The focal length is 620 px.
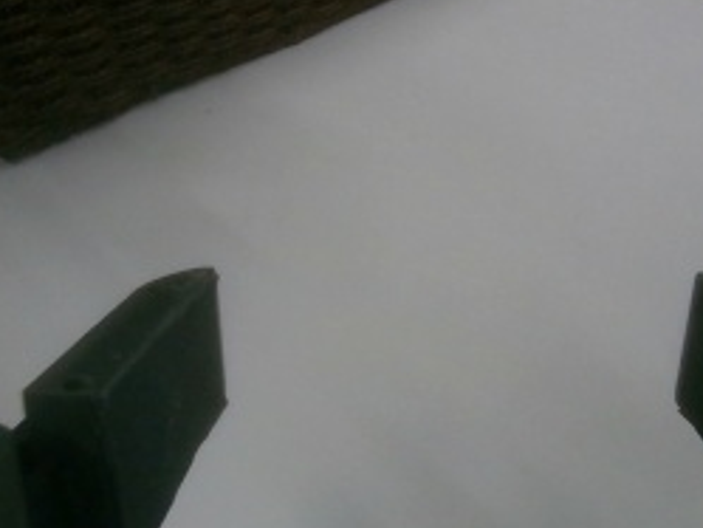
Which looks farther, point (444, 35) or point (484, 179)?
point (444, 35)

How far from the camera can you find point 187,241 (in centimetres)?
27.8

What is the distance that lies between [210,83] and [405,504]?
28.6 cm

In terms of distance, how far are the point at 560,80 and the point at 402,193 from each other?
0.442 feet

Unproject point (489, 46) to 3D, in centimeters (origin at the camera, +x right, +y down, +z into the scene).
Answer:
(8.8, -13.8, 38.2)

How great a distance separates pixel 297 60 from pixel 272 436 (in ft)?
0.86

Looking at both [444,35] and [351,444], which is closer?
[351,444]

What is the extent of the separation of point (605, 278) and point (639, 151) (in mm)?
92

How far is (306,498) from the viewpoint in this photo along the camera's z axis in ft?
0.62

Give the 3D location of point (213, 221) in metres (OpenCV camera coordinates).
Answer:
(-0.063, -0.019, 0.286)

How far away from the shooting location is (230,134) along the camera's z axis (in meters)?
0.34

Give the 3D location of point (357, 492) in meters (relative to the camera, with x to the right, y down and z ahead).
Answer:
(0.002, 0.070, 0.187)

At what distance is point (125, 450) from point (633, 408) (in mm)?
174

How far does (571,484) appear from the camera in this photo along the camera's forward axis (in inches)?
7.11

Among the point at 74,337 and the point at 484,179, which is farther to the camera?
the point at 484,179

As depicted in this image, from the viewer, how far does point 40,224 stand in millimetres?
297

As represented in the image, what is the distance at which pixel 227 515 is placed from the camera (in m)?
0.19

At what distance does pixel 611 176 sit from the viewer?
0.28 m

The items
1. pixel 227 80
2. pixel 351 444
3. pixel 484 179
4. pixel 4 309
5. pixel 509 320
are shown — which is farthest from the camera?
pixel 227 80

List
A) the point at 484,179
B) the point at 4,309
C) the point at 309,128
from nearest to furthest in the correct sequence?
1. the point at 4,309
2. the point at 484,179
3. the point at 309,128

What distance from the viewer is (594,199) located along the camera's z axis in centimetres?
27.0

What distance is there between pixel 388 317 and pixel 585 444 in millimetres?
84

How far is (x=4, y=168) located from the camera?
33.5cm
